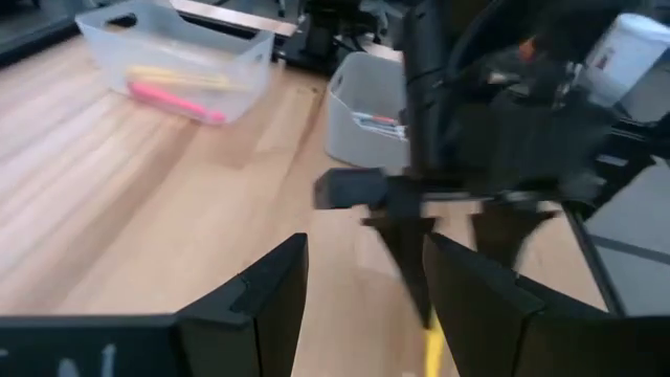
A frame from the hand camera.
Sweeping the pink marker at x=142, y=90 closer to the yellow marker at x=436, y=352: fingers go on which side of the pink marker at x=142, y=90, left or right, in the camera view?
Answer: left
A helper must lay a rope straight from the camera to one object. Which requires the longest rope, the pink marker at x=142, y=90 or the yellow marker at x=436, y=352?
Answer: the pink marker
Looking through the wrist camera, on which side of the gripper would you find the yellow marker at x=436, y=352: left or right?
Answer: right
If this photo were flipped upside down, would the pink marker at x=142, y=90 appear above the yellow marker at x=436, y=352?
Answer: no
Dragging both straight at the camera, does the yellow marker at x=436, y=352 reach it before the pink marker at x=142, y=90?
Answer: yes
